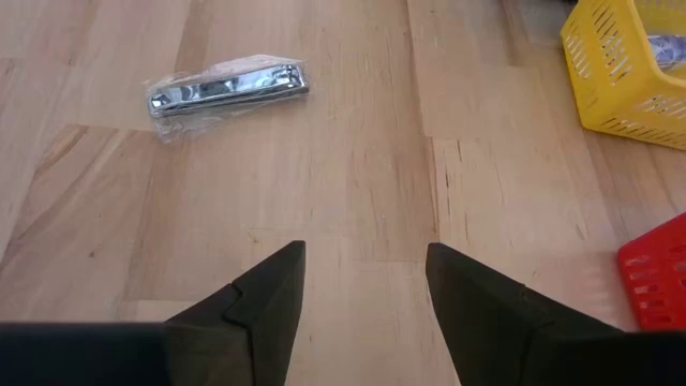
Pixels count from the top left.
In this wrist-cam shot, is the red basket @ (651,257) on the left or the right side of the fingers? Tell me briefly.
Measured against the claw, the red basket lies right.
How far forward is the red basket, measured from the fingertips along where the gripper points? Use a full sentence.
Moving straight along its axis, the tool tip reaches the level of the red basket after 5.2 cm.
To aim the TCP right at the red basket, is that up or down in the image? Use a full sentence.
To point right at the red basket, the image-frame shift for the gripper is down.
